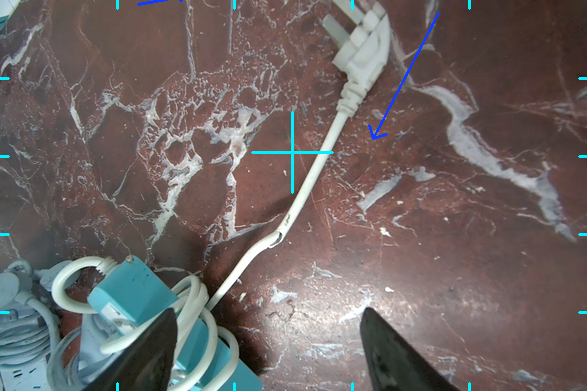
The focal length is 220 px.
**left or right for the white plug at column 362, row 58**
Right.

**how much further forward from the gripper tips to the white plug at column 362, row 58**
About 9.5 cm.

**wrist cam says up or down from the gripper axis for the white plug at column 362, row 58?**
Up.

